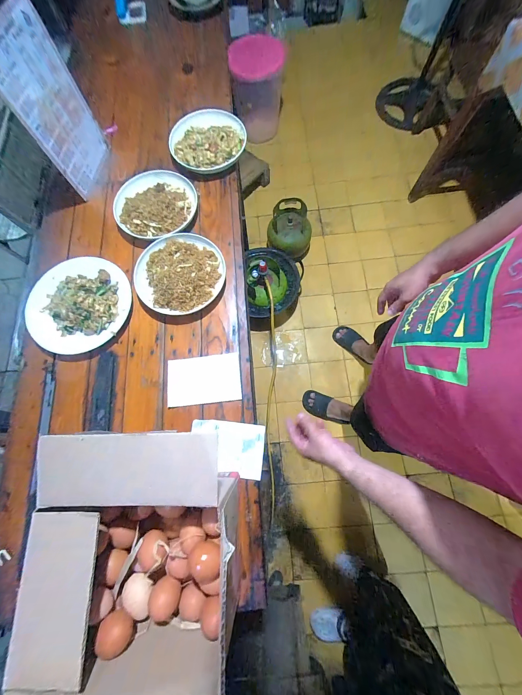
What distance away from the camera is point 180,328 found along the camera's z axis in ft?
1.91

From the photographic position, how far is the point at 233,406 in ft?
1.72

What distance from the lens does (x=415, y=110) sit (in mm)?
1650

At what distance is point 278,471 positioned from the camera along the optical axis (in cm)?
120.3

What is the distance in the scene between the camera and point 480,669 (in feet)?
3.17

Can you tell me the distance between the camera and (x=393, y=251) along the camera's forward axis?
4.885ft

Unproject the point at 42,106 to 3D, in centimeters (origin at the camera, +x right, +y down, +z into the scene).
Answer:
(-46.7, -51.5, 52.7)

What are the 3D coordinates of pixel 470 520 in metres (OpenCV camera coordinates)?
(0.272, 0.224, 0.317)

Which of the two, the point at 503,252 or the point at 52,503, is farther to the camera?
the point at 52,503

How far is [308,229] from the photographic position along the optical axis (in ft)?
4.43

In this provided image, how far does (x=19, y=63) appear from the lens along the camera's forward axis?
47.2cm

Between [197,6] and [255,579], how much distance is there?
5.233 ft

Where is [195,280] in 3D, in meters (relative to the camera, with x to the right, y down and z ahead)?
(-0.151, -0.156, 0.572)

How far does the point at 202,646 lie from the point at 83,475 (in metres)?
0.28

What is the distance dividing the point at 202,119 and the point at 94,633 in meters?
1.10

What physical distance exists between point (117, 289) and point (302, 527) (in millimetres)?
1250

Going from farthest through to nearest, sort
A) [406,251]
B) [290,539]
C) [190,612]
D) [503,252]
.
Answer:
[406,251], [290,539], [190,612], [503,252]

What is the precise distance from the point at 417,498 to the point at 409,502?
0.040ft

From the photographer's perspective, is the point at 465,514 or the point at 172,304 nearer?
the point at 465,514

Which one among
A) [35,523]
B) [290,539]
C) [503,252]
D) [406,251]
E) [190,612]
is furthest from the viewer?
[406,251]

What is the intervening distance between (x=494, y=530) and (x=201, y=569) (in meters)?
0.38

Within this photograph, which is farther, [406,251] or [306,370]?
[406,251]

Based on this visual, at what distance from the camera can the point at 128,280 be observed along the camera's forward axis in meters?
0.60
